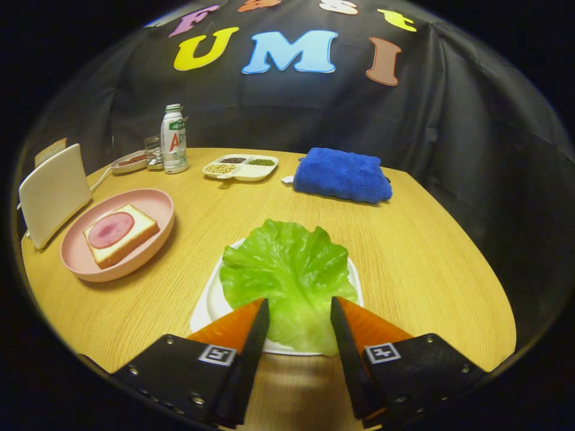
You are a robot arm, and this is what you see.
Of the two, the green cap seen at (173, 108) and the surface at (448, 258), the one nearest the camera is the surface at (448, 258).
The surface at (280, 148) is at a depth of 74.3 cm.
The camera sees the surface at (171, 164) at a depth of 42.8 cm.
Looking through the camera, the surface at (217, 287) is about 17.0 cm away.
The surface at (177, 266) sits 20.1 cm from the camera.
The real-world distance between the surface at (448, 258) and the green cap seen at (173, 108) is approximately 66.4 cm.
